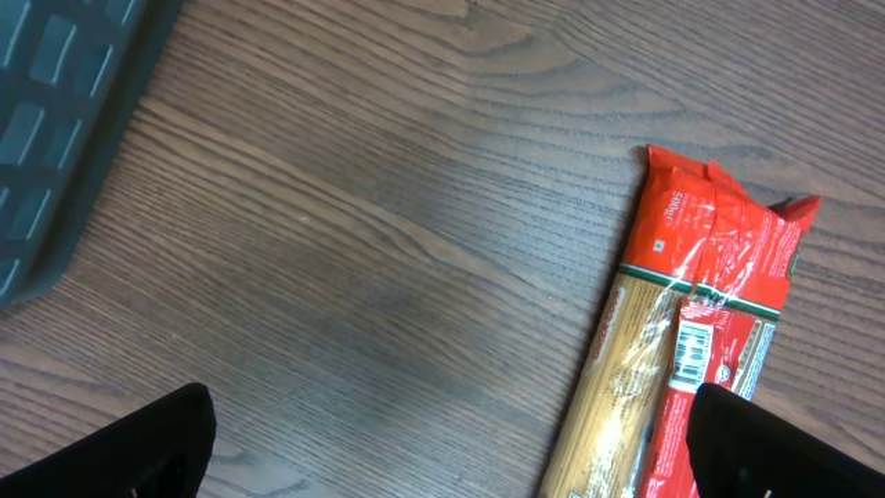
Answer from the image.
How much distance separates the camera from the pasta packet located at (714, 244)?
=> Around 21.6 cm.
is the pasta packet located at (714, 244) left of the jaws
(yes/no)
=> No
